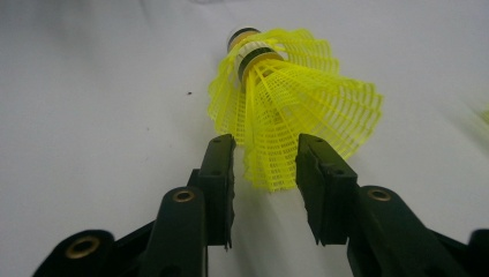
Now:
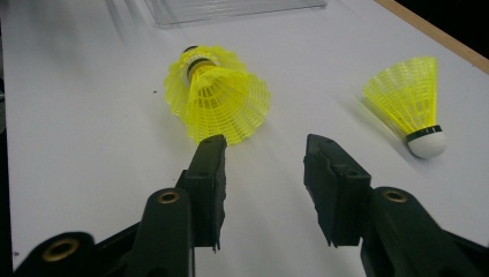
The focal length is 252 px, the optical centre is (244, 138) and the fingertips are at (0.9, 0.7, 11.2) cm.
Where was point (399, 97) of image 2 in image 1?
out of view
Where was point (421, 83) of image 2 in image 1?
out of view
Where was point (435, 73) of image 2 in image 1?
out of view
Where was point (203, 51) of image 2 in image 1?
[265, 36]
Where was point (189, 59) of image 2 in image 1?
[243, 48]
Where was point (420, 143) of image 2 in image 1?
out of view
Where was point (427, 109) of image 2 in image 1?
out of view
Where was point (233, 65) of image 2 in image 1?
[312, 60]
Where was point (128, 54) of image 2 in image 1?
[155, 38]
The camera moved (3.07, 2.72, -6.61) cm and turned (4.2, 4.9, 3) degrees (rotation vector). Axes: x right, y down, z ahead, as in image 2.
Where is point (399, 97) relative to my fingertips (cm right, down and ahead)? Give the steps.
In image 1: out of view, so can't triangulate
Estimated depth ≈ 21.7 cm
Right of the camera ≈ 13.5 cm
Down from the camera ≈ -3.6 cm
Offset = (right, down, depth) − fingertips = (13.5, -3.6, 21.7) − (0.9, 0.7, 11.2) = (12.6, -4.3, 10.5) cm
Between the fingers? no
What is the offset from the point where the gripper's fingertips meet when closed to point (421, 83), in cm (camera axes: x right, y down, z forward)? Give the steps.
In image 1: out of view, so can't triangulate
Estimated depth ≈ 21.0 cm
Right of the camera ≈ 15.0 cm
Down from the camera ≈ -4.6 cm
Offset = (right, down, depth) − fingertips = (15.0, -4.6, 21.0) − (0.9, 0.7, 11.2) = (14.1, -5.3, 9.8) cm
Between the fingers? no
